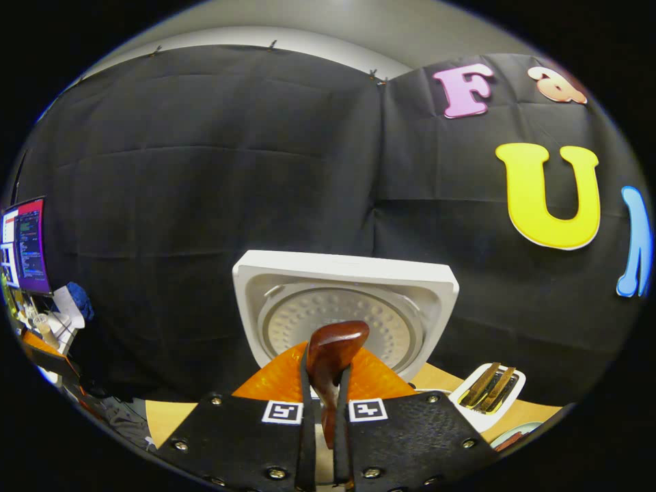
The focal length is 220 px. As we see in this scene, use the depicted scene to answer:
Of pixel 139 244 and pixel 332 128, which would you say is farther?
pixel 332 128

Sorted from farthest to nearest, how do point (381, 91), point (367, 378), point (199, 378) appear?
1. point (199, 378)
2. point (381, 91)
3. point (367, 378)

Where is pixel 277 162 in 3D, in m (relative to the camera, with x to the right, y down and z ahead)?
(-0.190, -0.359, 0.763)

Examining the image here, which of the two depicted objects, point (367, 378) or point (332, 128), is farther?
point (332, 128)

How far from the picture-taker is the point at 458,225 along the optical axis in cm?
51.8

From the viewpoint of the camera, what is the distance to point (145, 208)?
0.569 meters

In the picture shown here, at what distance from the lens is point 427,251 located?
0.595 meters

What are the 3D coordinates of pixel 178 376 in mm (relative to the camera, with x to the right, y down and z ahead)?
(-731, 729, 706)

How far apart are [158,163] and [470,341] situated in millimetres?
1171

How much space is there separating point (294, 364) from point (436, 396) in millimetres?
73

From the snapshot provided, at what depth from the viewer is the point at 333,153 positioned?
2.568 ft

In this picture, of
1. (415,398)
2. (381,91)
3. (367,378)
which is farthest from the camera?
(381,91)

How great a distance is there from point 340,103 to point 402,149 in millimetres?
398

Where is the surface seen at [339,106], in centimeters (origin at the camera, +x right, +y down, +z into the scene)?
(5.2, -67.3, 76.0)

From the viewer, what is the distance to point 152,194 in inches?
22.52

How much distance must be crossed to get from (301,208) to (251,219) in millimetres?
194

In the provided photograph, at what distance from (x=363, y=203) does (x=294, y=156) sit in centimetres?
33.6

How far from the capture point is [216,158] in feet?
2.153

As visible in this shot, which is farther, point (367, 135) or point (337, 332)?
point (367, 135)

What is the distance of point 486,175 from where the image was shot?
0.453m

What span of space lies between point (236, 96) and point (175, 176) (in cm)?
42.8

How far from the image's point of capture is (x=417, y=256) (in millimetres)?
622

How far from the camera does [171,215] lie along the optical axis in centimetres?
62.7
